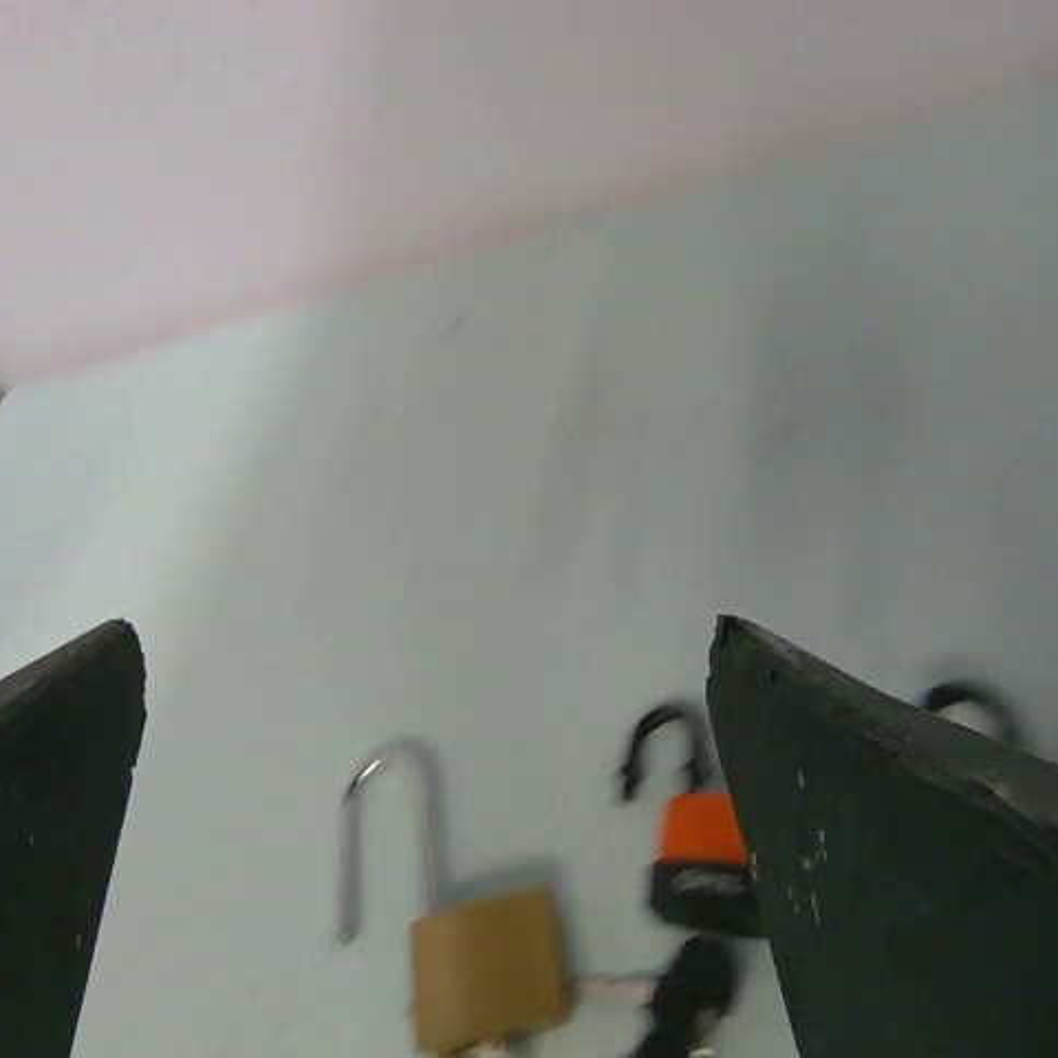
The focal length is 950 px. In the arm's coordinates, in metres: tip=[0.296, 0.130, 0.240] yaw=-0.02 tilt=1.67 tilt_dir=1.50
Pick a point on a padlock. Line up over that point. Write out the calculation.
Padlock: pixel (488, 970)
Where the gripper would land: (771, 1047)
Offset right in the picture ≈ -0.086 m
Offset up in the picture ≈ 0.033 m
Picture right, in the arm's axes = (cos(yaw), sin(yaw)) = (cos(-0.02), sin(-0.02)) = (1.000, -0.020)
Picture up, in the arm's axes = (-sin(yaw), cos(yaw)) = (0.020, 1.000)
Move = offset right · picture right + offset up · picture up = -0.086 · (1.000, -0.020) + 0.033 · (0.020, 1.000) = (-0.085, 0.035) m
Goal = tip + move = (0.296, 0.130) + (-0.085, 0.035) = (0.211, 0.165) m
Distance to move = √((-0.085)² + 0.035²) = 0.092 m
Lined up before moving (within 0.02 m)? 0.092 ≥ 0.02, so no
